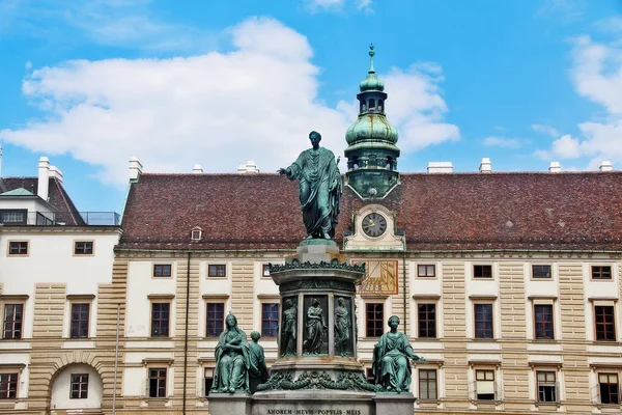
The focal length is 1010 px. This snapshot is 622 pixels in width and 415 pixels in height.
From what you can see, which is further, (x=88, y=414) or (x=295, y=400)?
(x=88, y=414)

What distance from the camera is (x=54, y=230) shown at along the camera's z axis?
52.7 meters

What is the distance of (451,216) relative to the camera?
2127 inches

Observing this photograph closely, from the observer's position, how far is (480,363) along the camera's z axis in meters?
50.6

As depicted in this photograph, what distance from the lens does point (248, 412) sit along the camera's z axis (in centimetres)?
2022

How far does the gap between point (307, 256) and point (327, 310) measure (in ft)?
4.02

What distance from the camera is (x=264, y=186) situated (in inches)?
2260

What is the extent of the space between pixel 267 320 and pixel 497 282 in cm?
1188

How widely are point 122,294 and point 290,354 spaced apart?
33.0 meters

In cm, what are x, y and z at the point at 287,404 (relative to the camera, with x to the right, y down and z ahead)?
(-46, 384, 1972)

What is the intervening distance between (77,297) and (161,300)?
170 inches

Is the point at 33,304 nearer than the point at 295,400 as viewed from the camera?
No

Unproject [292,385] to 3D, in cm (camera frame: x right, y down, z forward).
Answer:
(-36, 351, 1989)

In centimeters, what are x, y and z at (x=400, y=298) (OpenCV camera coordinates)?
(457, 463, 5141)

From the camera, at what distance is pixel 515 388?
50188mm

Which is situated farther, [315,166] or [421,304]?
[421,304]

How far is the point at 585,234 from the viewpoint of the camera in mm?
52188

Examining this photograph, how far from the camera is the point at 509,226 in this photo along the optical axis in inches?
2090

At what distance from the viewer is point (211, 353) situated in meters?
51.2

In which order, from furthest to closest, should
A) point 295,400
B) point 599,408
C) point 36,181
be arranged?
1. point 36,181
2. point 599,408
3. point 295,400

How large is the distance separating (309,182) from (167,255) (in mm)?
32111

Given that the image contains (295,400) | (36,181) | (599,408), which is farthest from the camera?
(36,181)

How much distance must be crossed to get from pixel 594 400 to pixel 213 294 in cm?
1988
